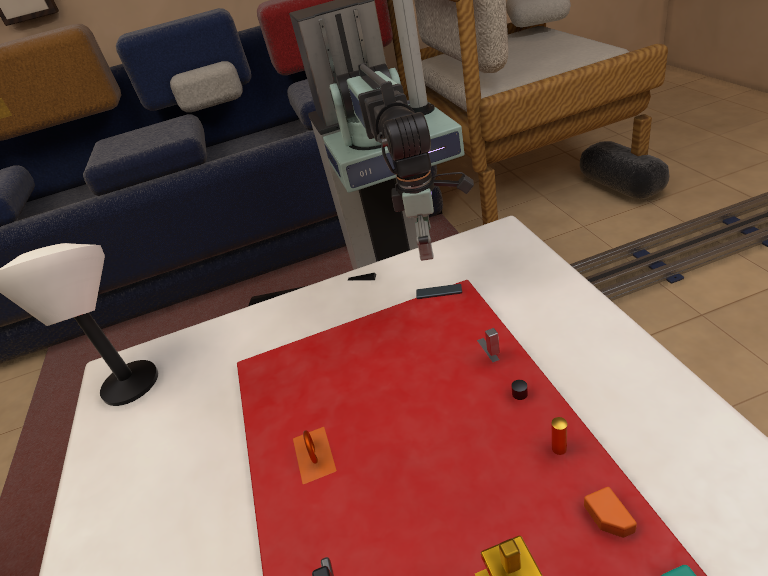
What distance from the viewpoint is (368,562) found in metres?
0.73

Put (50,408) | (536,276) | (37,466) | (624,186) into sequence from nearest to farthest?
(536,276), (37,466), (50,408), (624,186)

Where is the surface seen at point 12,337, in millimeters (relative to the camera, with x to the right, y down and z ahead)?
(-1709, 228, 2454)

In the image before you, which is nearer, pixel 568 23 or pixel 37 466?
pixel 37 466

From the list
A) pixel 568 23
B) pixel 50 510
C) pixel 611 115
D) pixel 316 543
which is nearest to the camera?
pixel 316 543

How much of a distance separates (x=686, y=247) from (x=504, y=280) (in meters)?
1.44

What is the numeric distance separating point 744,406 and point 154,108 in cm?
269.8

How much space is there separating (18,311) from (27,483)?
0.85m

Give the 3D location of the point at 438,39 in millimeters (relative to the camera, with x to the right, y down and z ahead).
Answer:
(258, -1174, 2520)

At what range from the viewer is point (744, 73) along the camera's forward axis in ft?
10.84

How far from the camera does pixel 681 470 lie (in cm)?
75.7

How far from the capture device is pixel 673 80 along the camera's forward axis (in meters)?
3.62

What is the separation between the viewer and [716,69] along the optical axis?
348.7cm

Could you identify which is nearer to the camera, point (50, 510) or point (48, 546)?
point (48, 546)

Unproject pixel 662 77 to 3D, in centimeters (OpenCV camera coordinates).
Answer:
(120.5, -91.1, 230.7)

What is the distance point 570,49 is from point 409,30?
1.39 metres

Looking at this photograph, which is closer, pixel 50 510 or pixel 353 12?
pixel 353 12

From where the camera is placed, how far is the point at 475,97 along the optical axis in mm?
2140

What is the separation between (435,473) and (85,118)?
2692mm

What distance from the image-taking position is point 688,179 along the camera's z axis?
264.0cm

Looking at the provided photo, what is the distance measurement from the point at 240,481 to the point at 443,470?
34.0 cm

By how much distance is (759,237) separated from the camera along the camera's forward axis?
214.0 cm

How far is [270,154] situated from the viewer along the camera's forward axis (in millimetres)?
2373
